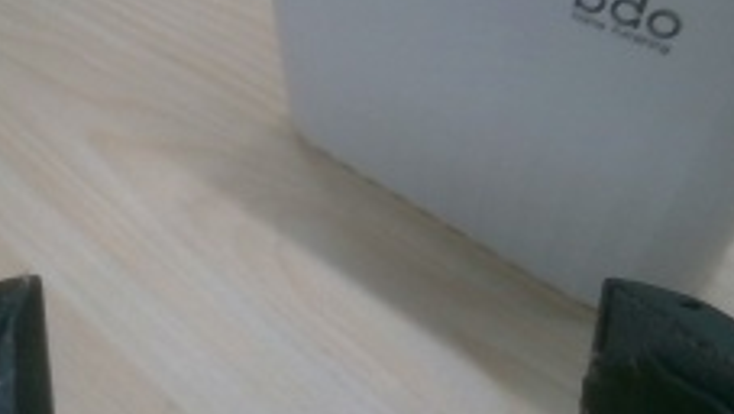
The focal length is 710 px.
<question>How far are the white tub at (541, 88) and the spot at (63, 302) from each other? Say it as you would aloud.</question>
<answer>fifteen centimetres</answer>
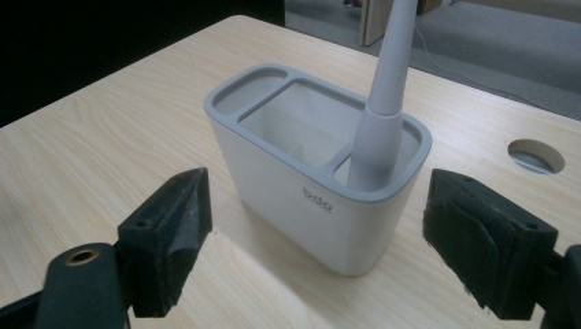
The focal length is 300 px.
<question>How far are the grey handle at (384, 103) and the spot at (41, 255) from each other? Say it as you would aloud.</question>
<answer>thirty-two centimetres</answer>
